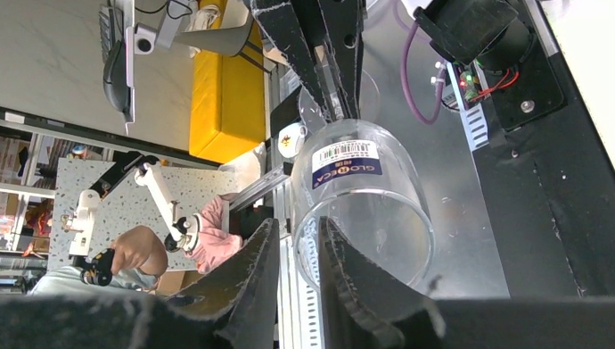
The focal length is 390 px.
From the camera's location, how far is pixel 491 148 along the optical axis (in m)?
0.472

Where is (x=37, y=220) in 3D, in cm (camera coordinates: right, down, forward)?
(-218.1, 36.8, 305.0)

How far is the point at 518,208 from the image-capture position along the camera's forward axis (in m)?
0.433

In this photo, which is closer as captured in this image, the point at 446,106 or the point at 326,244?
the point at 326,244

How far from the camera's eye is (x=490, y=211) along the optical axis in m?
0.458

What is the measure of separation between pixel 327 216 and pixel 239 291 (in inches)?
3.11

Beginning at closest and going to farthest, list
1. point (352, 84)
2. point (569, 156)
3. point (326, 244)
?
point (326, 244) < point (352, 84) < point (569, 156)

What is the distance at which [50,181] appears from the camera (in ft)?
8.268

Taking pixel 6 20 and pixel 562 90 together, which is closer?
pixel 562 90

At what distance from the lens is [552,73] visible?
1.404 ft

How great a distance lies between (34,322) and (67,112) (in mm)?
2725

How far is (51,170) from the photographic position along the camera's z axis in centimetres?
255.2

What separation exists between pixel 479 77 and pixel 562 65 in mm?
95

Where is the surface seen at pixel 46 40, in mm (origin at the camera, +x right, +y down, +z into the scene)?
(-1617, -828, 2346)

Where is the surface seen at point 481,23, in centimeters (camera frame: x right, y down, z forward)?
(17.1, -14.8, 37.8)

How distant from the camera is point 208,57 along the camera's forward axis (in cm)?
279.5

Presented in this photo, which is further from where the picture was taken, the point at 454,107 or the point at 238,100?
the point at 238,100

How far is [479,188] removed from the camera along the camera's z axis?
475 millimetres

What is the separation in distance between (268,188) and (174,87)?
229.4 centimetres

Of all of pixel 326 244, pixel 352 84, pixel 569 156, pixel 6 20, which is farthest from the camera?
pixel 6 20

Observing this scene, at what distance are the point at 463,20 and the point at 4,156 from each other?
2.720 metres

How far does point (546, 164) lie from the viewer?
0.419m

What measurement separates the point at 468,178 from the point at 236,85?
2.340 meters
